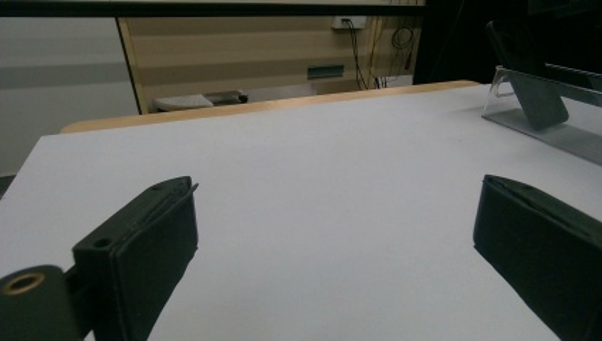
> I need to know: is the point at (411, 151) nearer the camera than the point at (344, 105) is? True or false?
True.
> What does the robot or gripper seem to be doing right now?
Hovering open over the table, holding nothing
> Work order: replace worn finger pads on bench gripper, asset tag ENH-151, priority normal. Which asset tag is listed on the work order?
ENH-151
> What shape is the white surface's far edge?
The far edge of the white surface is a mostly straight line.
> Estimate the camera's range to the stand at (545, 128). Tell me briefly.
Depth: 38.0 centimetres.
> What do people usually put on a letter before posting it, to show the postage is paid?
A stamp
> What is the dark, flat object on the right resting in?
A clear plastic holder
